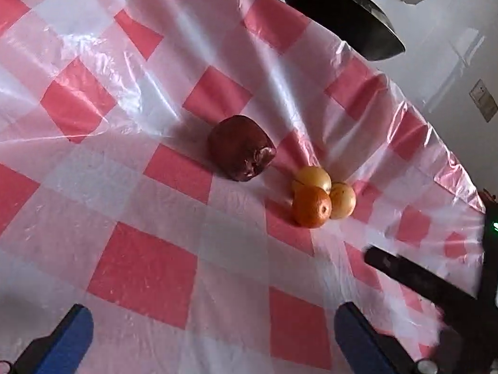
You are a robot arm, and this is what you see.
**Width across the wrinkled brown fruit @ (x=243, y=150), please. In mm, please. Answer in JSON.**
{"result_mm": 59}

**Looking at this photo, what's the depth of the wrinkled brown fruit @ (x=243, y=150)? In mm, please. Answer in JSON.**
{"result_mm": 247}

